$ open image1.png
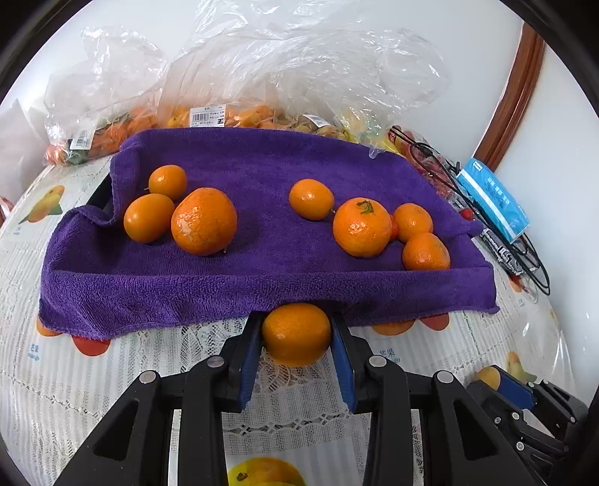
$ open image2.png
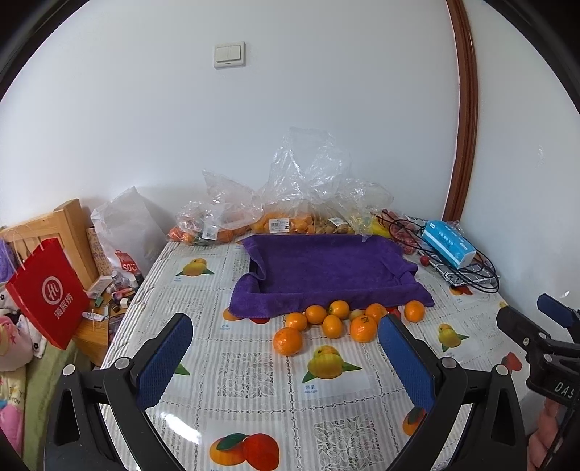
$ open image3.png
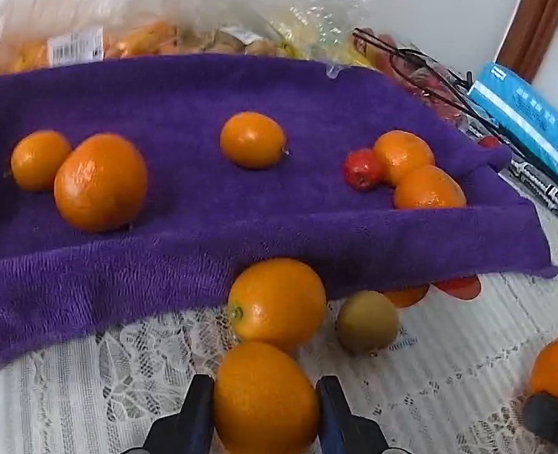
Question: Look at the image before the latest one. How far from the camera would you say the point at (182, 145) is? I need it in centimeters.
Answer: 55.4 centimetres

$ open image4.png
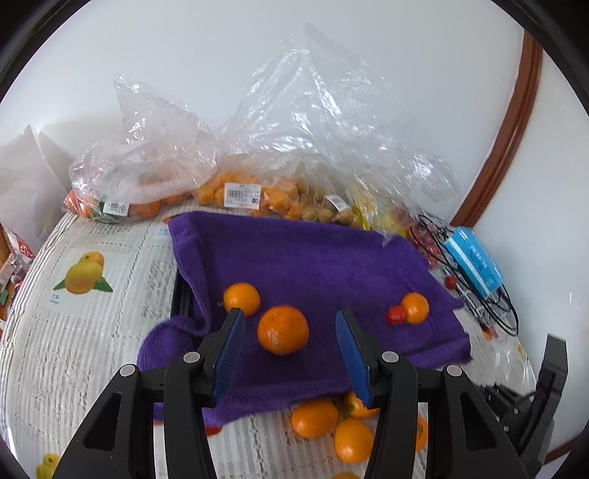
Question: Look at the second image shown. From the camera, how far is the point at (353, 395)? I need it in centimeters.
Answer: 24.1 centimetres

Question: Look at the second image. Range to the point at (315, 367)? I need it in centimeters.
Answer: 28.2 centimetres

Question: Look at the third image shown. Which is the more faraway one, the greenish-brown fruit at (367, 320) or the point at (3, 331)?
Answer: The greenish-brown fruit at (367, 320)

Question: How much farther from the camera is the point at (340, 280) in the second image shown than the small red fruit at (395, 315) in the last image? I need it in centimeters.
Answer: 20.9 centimetres

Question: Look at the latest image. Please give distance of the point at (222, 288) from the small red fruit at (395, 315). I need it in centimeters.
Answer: 19.6 centimetres

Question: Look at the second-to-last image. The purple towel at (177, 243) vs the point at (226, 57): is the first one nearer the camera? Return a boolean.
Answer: True

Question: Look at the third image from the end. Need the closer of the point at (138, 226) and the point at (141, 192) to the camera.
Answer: The point at (138, 226)

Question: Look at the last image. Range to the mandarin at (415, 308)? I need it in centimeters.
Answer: 24.0 centimetres

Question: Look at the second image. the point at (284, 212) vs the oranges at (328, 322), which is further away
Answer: The point at (284, 212)

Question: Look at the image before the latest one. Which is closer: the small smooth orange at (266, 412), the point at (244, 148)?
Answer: The small smooth orange at (266, 412)

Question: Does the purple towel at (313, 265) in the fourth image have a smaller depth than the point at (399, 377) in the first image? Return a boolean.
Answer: False

